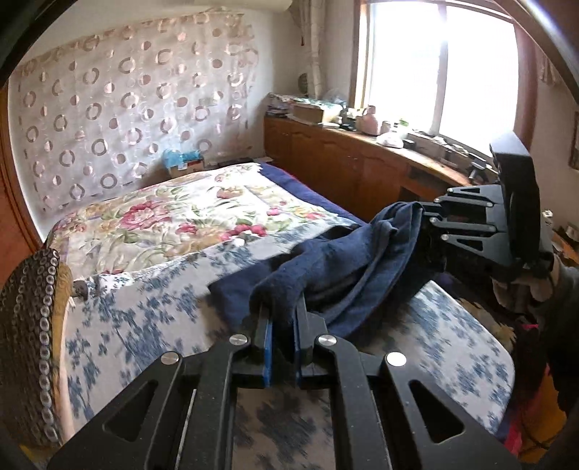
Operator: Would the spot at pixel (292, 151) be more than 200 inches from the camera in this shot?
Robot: Nope
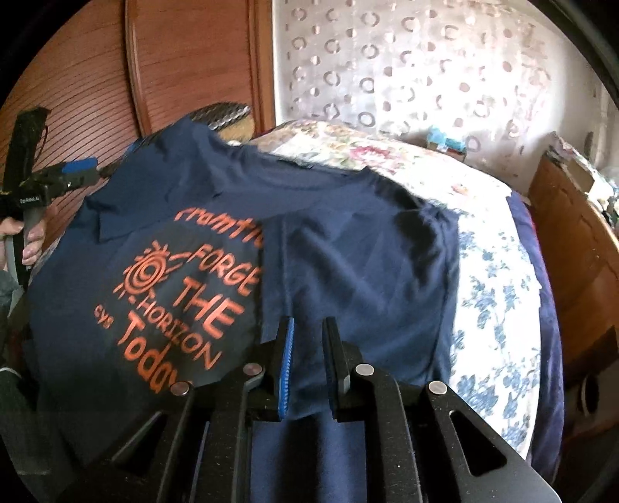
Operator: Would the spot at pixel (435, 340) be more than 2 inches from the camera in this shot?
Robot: Yep
